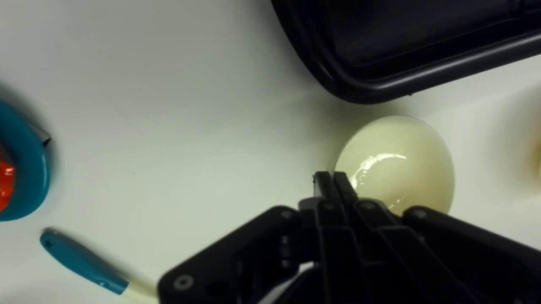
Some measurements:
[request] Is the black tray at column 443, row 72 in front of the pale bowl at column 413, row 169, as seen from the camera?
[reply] yes
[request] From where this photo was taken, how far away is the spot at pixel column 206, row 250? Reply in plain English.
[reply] I'd say 10.1cm.
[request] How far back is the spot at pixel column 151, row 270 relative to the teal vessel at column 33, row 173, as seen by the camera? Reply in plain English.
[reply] 4.7cm more distance.
